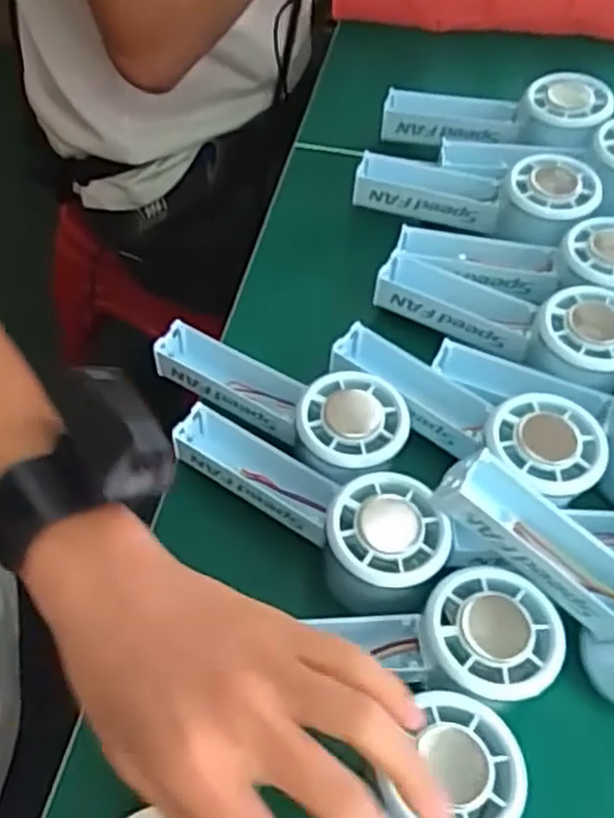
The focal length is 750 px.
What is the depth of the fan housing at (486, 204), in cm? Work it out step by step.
Edge pixels: (353, 184), (599, 204)
Physical size ≈ 16.4 cm
Size in pixels = sqrt((599 - 353)^2 + (204 - 184)^2) = 247 px
Depth = focal length * physical size / size in pixels = 750 * 16.4 / 247 = 49.8 cm
